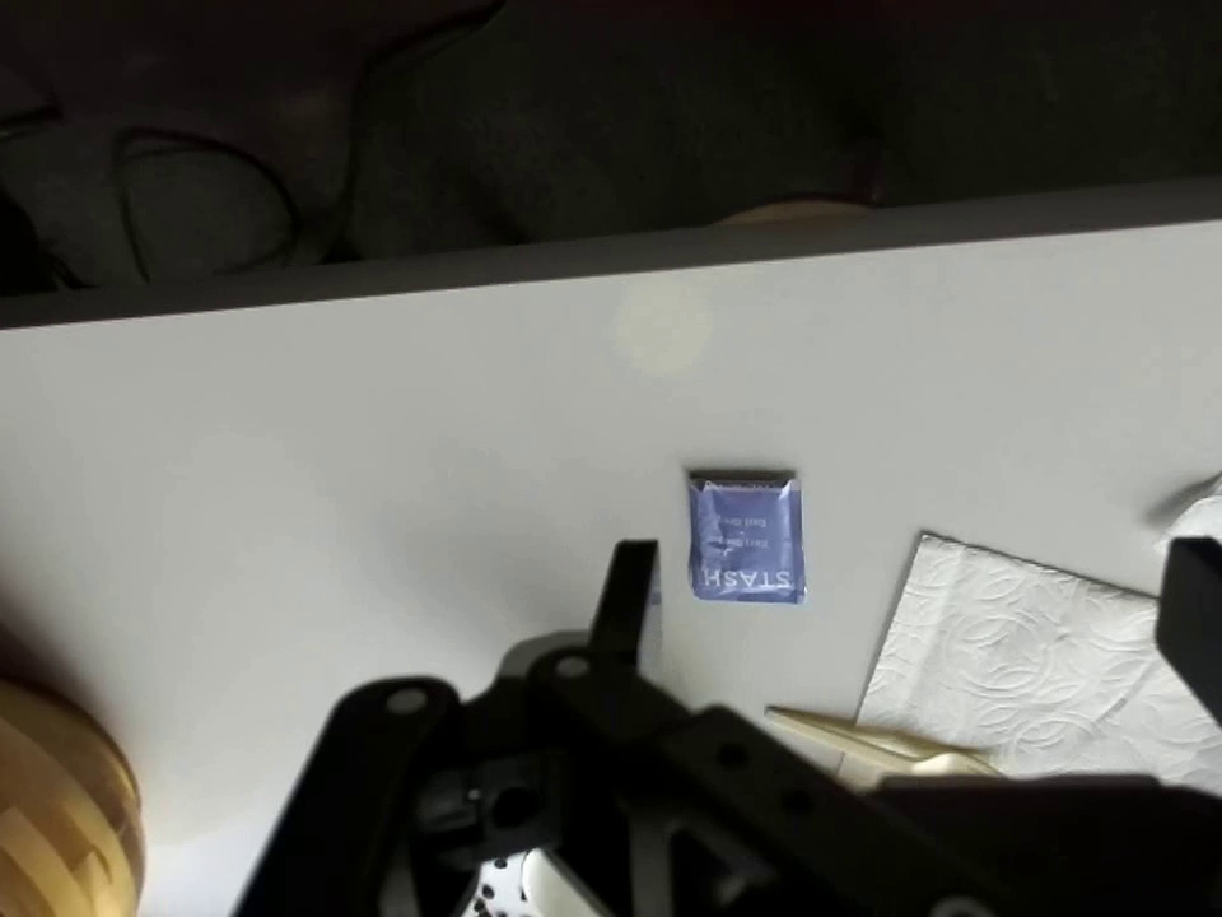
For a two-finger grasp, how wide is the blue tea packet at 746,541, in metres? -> 0.060
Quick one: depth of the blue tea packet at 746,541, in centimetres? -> 50.0
